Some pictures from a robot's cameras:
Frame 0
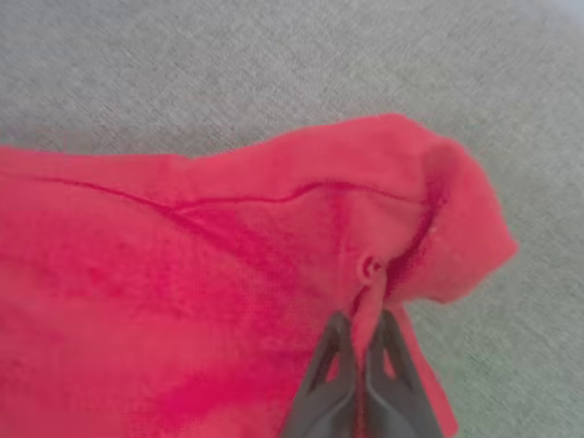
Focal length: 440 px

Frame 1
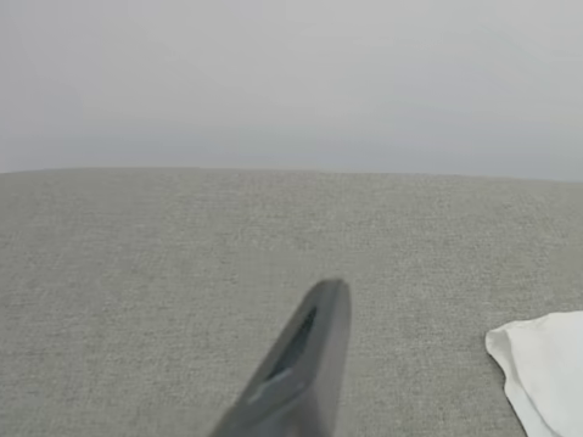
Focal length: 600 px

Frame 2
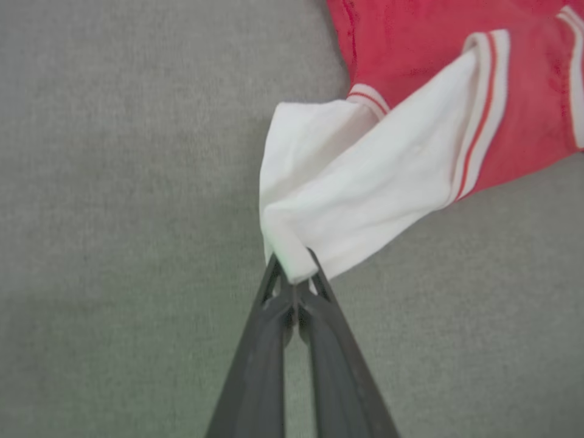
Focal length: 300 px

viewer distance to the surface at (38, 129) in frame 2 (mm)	163
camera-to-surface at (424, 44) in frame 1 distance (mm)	493
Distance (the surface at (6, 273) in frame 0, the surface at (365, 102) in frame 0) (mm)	165
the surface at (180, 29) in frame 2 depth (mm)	192
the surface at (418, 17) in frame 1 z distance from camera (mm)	481
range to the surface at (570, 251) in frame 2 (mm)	186
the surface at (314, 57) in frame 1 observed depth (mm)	509
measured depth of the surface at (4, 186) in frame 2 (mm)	154
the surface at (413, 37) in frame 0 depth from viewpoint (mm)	214
